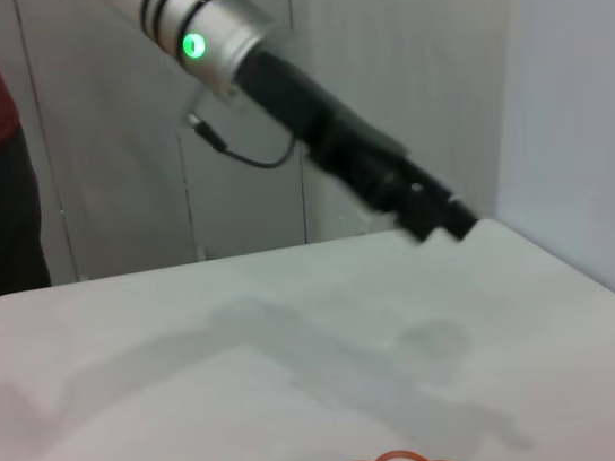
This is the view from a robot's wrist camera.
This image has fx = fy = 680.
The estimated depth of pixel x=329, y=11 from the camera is 1558 mm.
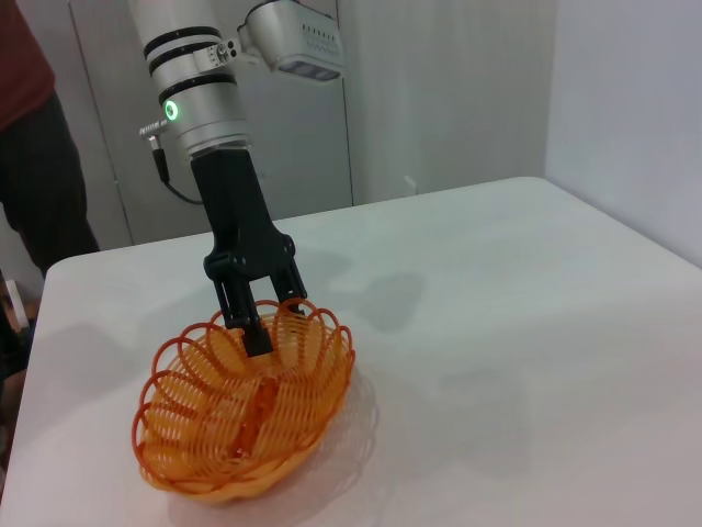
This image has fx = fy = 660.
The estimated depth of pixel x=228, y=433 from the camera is 415 mm.
